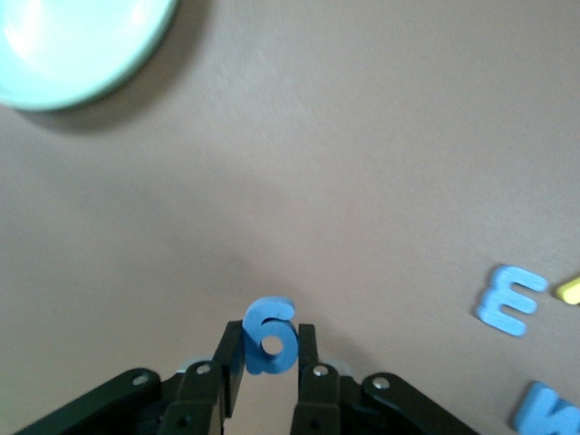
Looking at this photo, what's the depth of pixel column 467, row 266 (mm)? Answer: 207
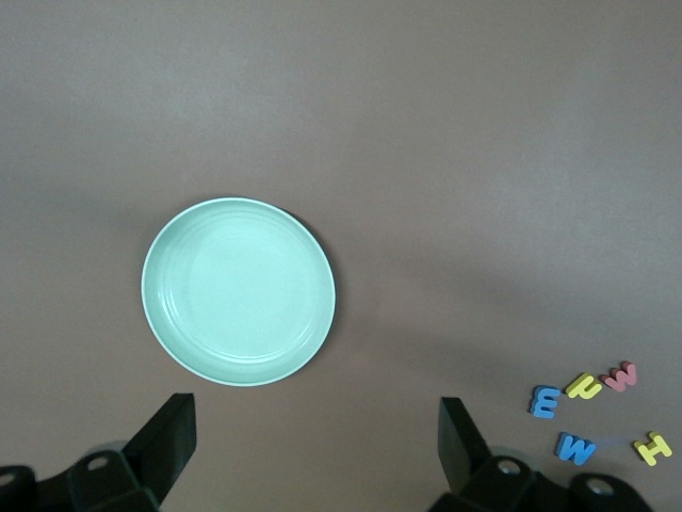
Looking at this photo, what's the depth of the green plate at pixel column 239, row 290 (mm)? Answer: 442
